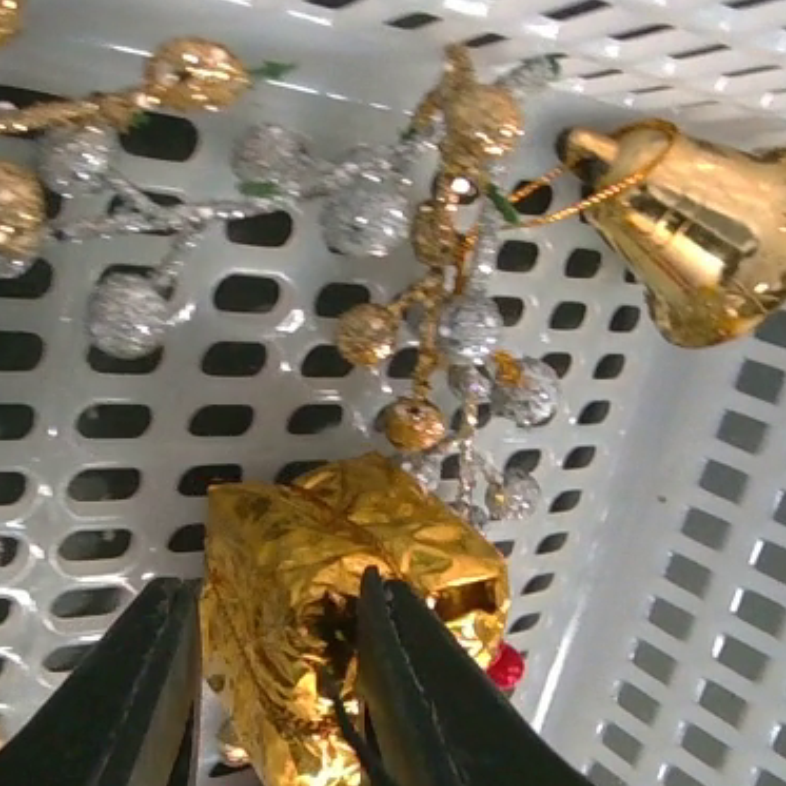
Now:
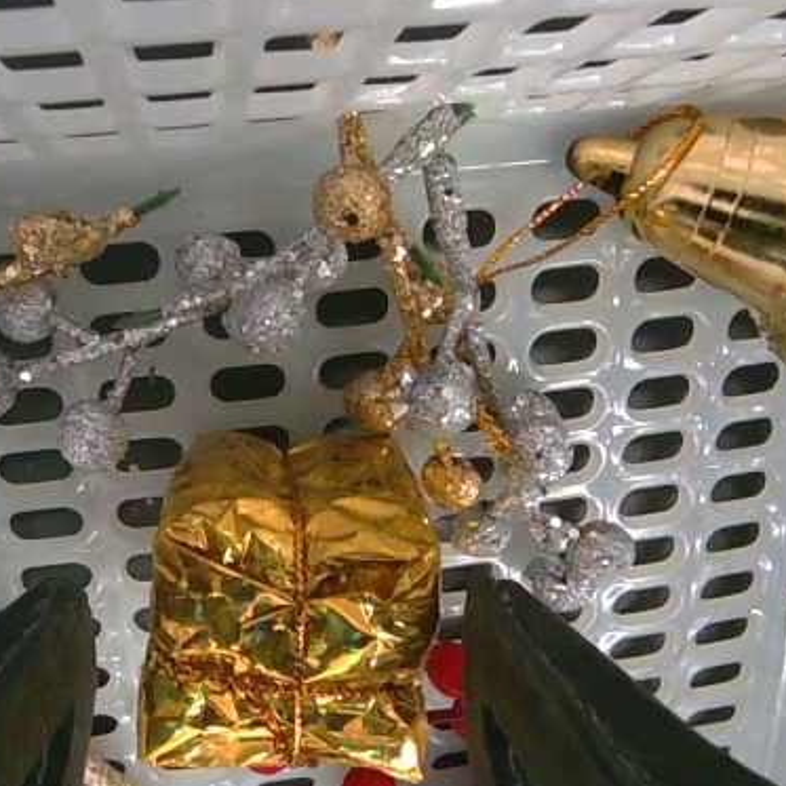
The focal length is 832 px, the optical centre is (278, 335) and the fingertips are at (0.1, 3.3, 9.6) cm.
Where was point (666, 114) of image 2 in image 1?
[641, 123]
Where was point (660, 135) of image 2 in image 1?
[636, 140]
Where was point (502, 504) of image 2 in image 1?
[445, 447]
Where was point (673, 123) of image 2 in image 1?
[646, 132]
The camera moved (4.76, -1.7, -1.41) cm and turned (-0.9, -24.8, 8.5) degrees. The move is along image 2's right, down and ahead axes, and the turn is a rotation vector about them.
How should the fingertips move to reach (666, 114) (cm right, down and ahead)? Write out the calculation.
In image 1: (641, 123)
Lens distortion: small
With the camera's turn undone = (641, 123) rotated by (0.9, 24.8, -8.5) degrees = (1157, -75)
Parallax in x = 1157 - 666 = 491 px
Pixels from centre = 1157 - 278 = 879 px
Depth = (focal length * move right - pixels from centre * move ahead) / parallax = (832 * 4.76 - 879 * (-1.41)) / 491 = (3960.32 - (-1239.39)) / 491 = 5199.71 / 491 = 10.6 cm
Right of the camera = (x - centre x) * depth / focal length = (666 - 278) * 10.6 / 832 = 4.9 cm
Down from the camera = (y - centre y) * depth / focal length = (114 - 335) * 10.6 / 832 = -2.8 cm
From the fingertips = (right, down, depth) - fingertips = (4.9, -2.8, 10.6) - (0.1, 3.3, 9.6) = (4.8, -6.1, 1.0) cm
Between the fingers? no
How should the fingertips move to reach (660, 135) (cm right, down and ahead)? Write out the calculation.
In image 1: (636, 140)
Lens distortion: small
With the camera's turn undone = (636, 140) rotated by (0.9, 24.8, -8.5) degrees = (1152, -50)
Parallax in x = 1152 - 660 = 492 px
Pixels from centre = 1152 - 278 = 874 px
Depth = (focal length * move right - pixels from centre * move ahead) / parallax = (832 * 4.76 - 874 * (-1.41)) / 492 = (3960.32 - (-1232.34)) / 492 = 5192.66 / 492 = 10.6 cm
Right of the camera = (x - centre x) * depth / focal length = (660 - 278) * 10.6 / 832 = 4.9 cm
Down from the camera = (y - centre y) * depth / focal length = (135 - 335) * 10.6 / 832 = -2.5 cm
From the fingertips = (right, down, depth) - fingertips = (4.9, -2.5, 10.6) - (0.1, 3.3, 9.6) = (4.8, -5.8, 1.0) cm
Between the fingers? no
